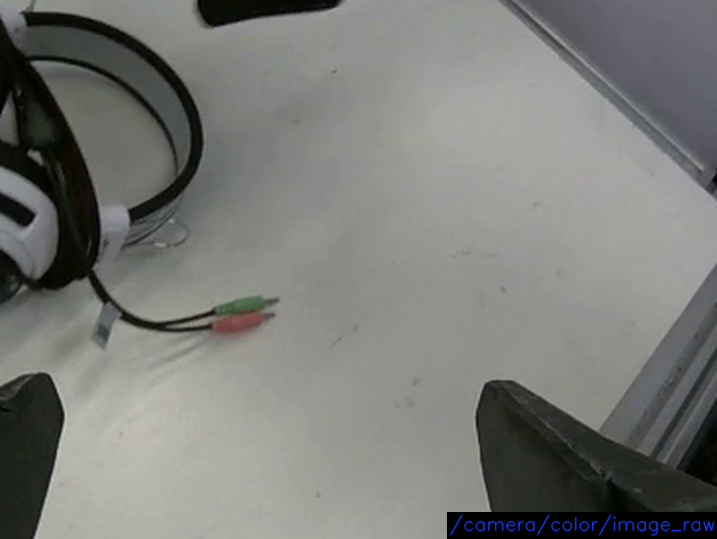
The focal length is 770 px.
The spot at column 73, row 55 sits forty-six centimetres from the camera.
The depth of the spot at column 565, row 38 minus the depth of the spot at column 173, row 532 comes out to thirty-five centimetres.
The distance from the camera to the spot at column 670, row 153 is sixty-eight centimetres.
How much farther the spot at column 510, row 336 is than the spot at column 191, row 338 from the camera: eight centimetres.
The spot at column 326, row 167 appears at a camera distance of fifty-two centimetres.
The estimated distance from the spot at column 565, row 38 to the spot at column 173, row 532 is fifty-six centimetres.
